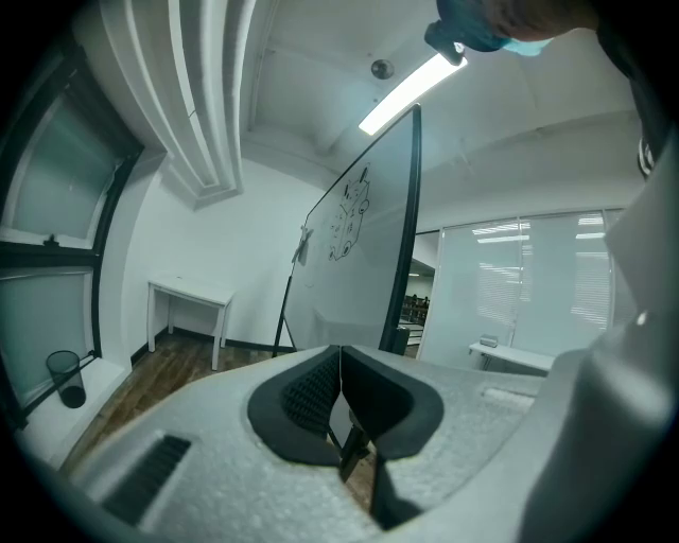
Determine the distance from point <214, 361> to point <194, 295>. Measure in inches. 27.9
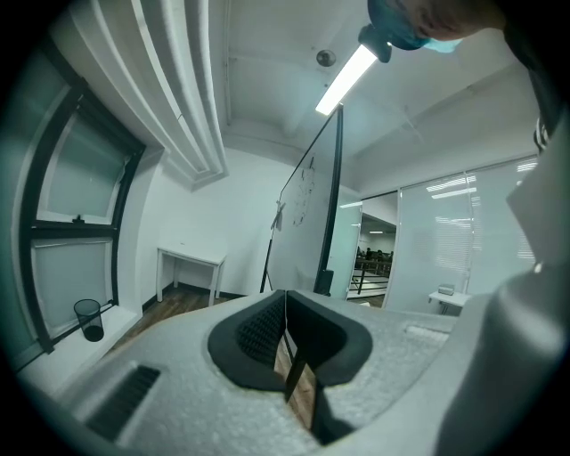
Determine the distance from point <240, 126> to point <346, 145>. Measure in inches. 94.3
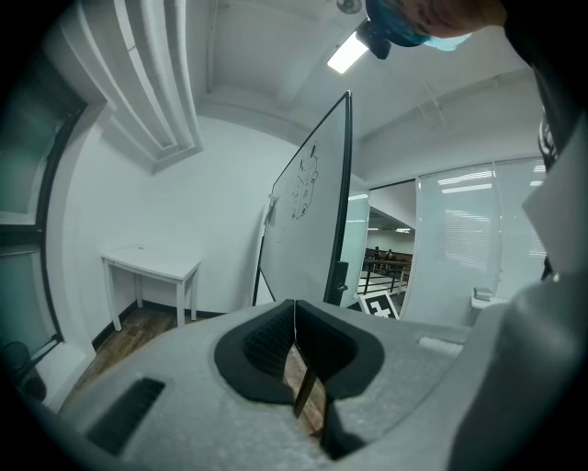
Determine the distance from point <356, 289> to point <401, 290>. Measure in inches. 101.5
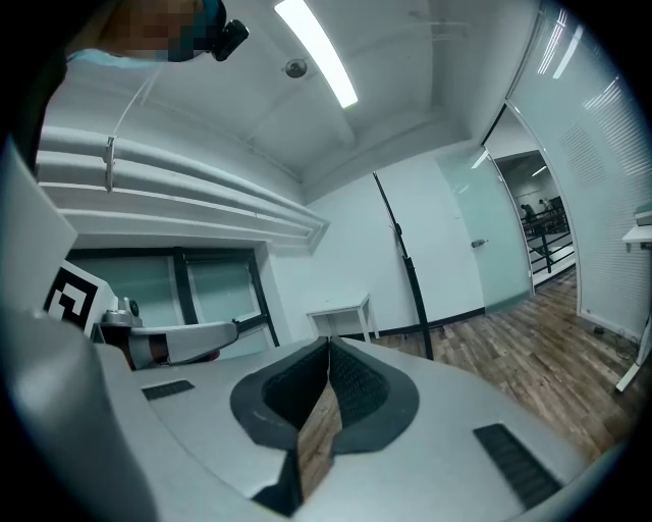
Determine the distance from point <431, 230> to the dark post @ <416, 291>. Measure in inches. 62.4
